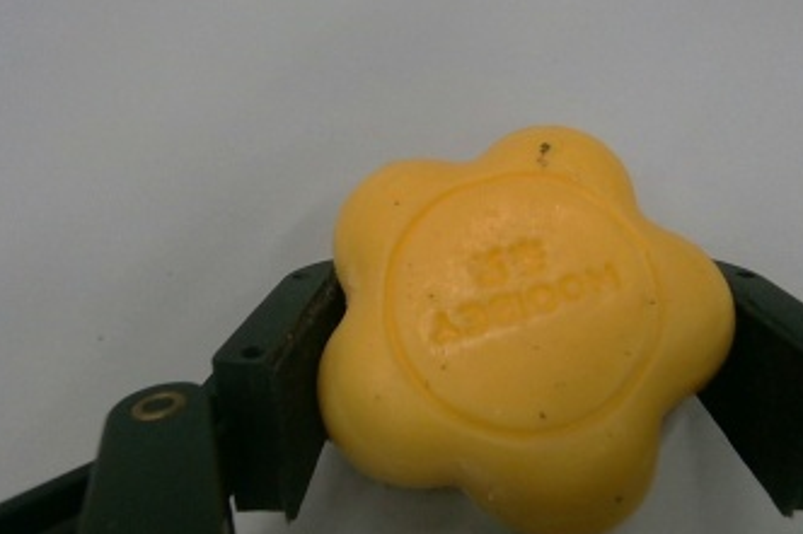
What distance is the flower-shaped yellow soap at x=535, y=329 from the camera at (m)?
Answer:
0.066 m
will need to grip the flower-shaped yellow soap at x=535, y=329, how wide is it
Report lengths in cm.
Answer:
5.5 cm
